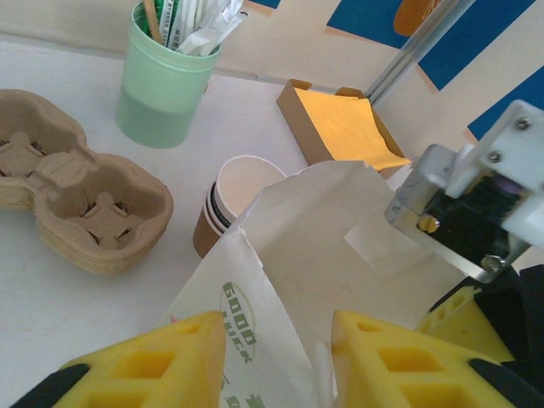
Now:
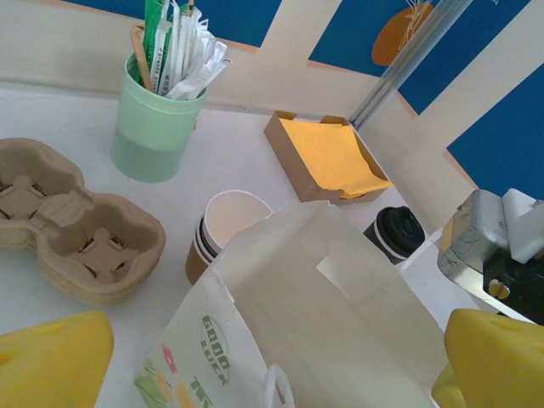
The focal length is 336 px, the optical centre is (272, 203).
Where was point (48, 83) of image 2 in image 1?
[48, 38]
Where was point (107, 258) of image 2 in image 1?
[111, 224]
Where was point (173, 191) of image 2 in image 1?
[181, 158]
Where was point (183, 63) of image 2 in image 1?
[195, 15]
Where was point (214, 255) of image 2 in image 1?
[226, 224]
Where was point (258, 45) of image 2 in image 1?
[274, 6]
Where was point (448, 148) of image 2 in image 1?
[469, 126]
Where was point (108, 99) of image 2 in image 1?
[113, 58]
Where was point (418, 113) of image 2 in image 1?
[439, 89]
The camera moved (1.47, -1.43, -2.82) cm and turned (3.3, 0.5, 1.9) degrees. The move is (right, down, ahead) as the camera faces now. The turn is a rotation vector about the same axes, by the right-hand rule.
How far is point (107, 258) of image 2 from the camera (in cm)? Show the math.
Same point in image 1: (111, 224)
Lens distortion: small
With the camera's turn undone = (111, 224) rotated by (-3.3, -0.5, -1.9) degrees = (108, 249)
Parallax in y = 249 - 258 = -9 px, too small to triangulate
Estimated depth ≈ 37.0 cm
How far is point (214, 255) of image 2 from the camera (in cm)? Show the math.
Same point in image 1: (226, 224)
Lens distortion: small
With the camera's turn undone = (226, 224) rotated by (-3.3, -0.5, -1.9) degrees = (224, 245)
Parallax in x = 224 - 214 = 10 px
Pixels from centre = 224 - 272 = -48 px
Depth = (focal length * move right - pixels from centre * move ahead) / parallax = (336 * 1.47 - (-48) * (-2.82)) / 10 = (493.92 - 135.36) / 10 = 358.56 / 10 = 35.9 cm
